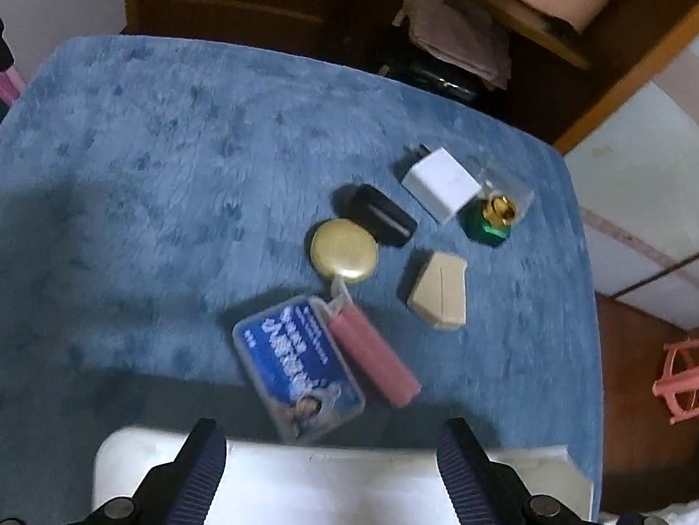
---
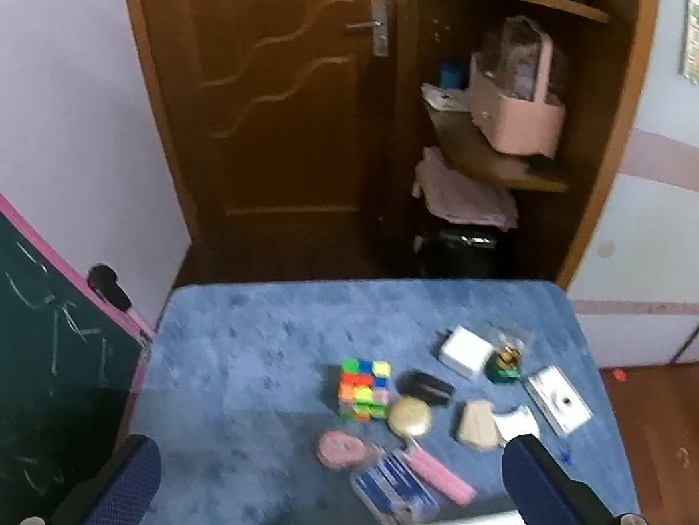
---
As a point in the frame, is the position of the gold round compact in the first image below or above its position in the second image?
above
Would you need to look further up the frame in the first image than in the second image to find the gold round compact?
yes
